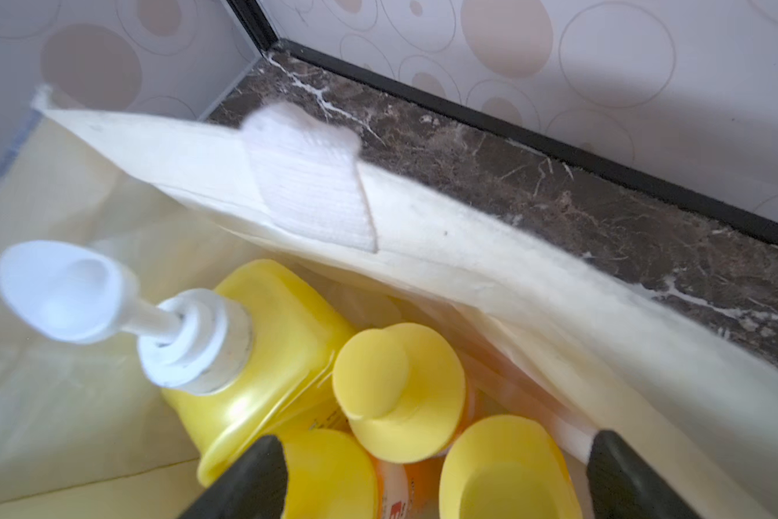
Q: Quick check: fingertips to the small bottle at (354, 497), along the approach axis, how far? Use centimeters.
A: 2.9 cm.
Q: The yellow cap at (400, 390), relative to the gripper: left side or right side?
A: Left.
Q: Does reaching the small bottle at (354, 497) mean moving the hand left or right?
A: Left.
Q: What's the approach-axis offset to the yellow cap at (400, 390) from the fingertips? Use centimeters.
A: 3.1 cm.
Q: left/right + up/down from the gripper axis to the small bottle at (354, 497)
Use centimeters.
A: Left by 3.2 cm, then down by 6.4 cm.
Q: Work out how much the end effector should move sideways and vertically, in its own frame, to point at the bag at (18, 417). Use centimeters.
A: Left by 15.2 cm, then down by 3.0 cm.
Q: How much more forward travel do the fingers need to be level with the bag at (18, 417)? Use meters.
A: 0.034 m.
